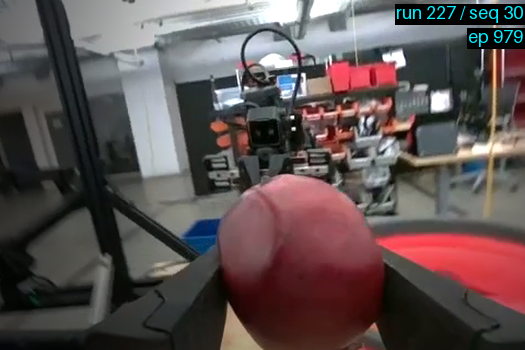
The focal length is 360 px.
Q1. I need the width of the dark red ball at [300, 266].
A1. Around 3.9 cm, I'd say.

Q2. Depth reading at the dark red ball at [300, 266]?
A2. The camera is 7.9 cm from the dark red ball at [300, 266].

